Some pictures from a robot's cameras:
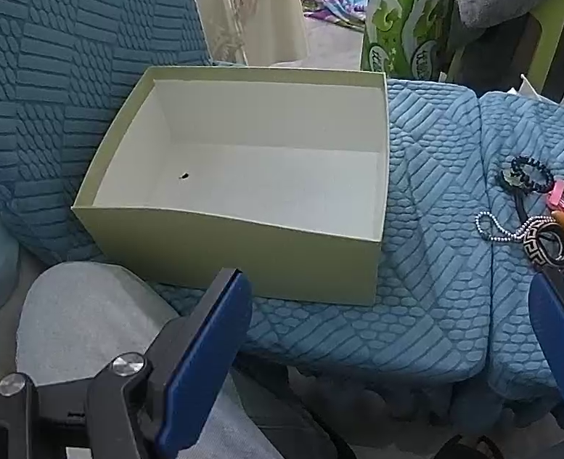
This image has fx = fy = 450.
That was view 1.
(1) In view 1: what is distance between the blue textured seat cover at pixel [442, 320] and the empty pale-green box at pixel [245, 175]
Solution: Roughly 24.4 cm.
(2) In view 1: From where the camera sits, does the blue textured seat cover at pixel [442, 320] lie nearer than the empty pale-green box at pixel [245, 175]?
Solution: Yes.
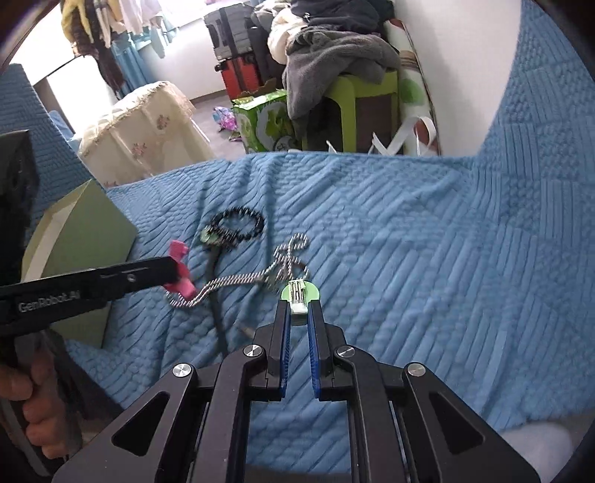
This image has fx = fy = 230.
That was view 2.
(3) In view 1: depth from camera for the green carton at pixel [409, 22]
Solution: Roughly 84.3 cm.
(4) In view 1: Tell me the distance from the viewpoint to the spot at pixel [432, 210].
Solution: Roughly 41.7 cm.
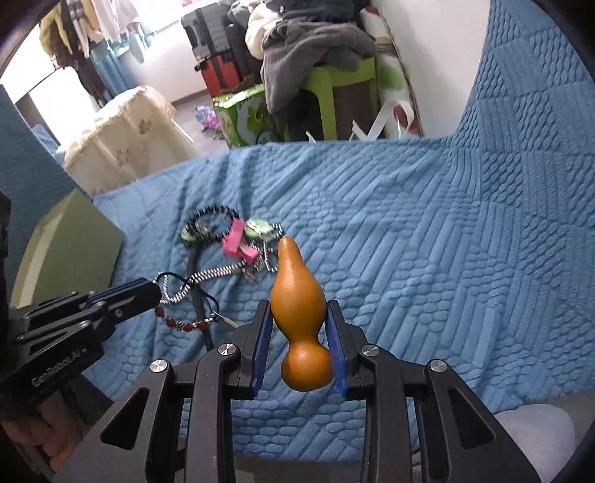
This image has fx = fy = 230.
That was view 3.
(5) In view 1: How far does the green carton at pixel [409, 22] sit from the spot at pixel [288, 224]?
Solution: Roughly 64.9 cm.
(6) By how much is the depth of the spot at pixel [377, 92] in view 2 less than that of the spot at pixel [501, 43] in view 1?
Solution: 41.8 cm.
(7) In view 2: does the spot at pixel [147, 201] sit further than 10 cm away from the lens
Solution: Yes.
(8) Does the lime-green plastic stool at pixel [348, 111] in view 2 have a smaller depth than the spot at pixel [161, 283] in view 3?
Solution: No.
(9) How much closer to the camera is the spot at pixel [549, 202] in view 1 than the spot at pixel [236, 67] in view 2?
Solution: 72.0 cm.
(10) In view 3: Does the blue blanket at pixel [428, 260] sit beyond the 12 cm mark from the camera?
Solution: Yes.
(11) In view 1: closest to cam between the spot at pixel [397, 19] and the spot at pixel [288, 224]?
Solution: The spot at pixel [288, 224].
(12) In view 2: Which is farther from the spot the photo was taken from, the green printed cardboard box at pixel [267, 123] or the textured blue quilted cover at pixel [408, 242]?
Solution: The green printed cardboard box.
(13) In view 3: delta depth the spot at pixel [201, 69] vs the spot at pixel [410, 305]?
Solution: Roughly 90.4 cm.
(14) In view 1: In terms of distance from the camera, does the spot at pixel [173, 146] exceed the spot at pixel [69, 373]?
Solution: Yes.
